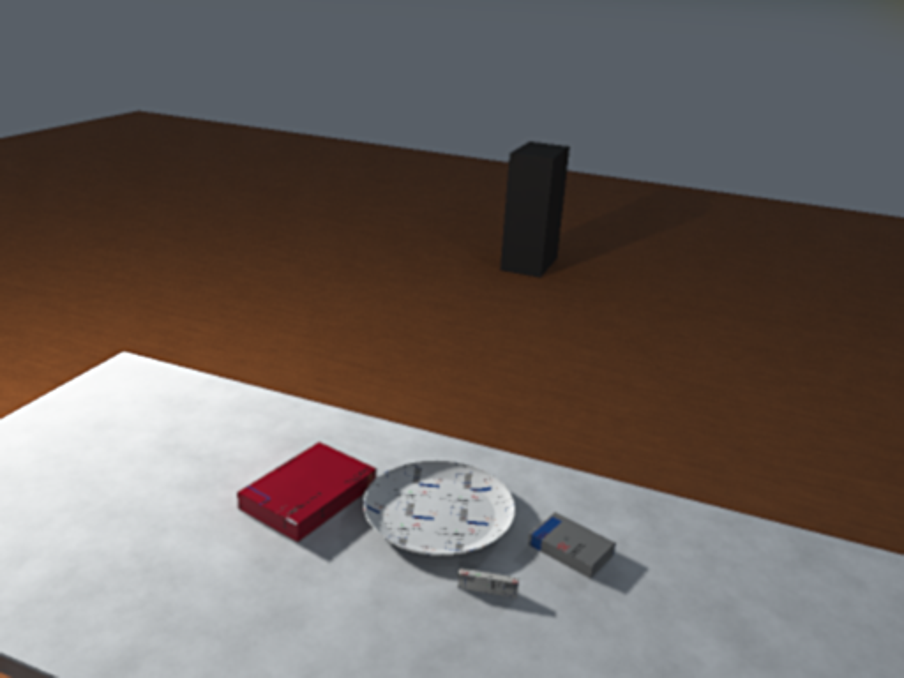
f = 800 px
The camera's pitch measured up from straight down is 65°.
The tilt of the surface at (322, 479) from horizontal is 0°.
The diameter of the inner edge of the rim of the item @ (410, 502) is 18.4 cm.
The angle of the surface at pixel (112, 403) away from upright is 90°.
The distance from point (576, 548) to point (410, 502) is 21.7 cm.
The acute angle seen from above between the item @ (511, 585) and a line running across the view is 11°.
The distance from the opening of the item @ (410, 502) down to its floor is 1.5 cm.
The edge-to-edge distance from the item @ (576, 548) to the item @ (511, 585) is 7.3 cm.
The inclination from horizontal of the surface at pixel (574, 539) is 0°.
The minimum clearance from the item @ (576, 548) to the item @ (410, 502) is 2.5 cm.
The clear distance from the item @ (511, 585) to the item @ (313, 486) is 18.6 cm.
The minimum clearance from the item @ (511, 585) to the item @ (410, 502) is 2.7 cm.
